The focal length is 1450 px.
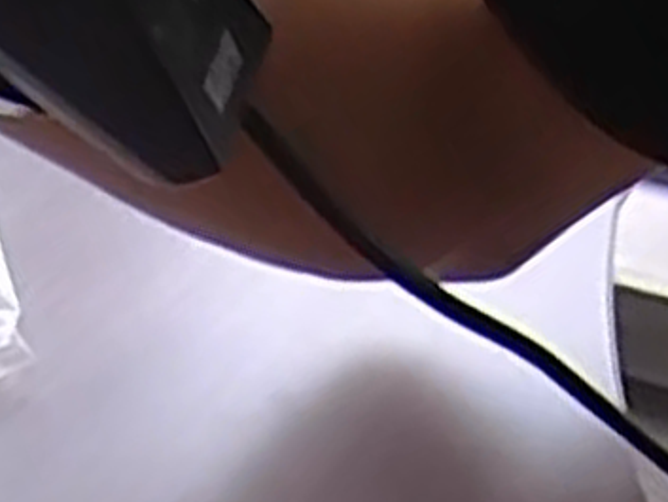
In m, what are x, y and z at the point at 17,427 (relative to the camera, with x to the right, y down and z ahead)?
(-0.080, 0.044, 0.361)

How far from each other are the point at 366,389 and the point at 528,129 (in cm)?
8.9

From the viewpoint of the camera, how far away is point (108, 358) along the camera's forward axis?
1.261ft

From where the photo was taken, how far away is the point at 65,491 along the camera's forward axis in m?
0.345

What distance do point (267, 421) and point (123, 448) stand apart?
0.123 ft

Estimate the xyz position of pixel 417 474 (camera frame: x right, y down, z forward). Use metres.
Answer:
(0.020, 0.055, 0.360)

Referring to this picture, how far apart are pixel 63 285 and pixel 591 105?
0.526 ft

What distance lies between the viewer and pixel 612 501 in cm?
35.5

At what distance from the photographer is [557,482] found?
1.179 feet

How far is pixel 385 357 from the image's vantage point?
1.292ft

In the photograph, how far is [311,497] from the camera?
0.351 metres

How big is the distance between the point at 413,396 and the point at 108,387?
3.15 inches

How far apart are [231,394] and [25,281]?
77 mm

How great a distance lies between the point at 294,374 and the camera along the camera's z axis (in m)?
0.385

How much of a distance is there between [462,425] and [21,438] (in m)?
0.112

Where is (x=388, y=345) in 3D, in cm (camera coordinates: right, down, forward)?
(1.5, 2.6, 39.8)

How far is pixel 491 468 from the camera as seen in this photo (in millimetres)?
362

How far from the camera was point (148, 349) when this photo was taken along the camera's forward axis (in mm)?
388
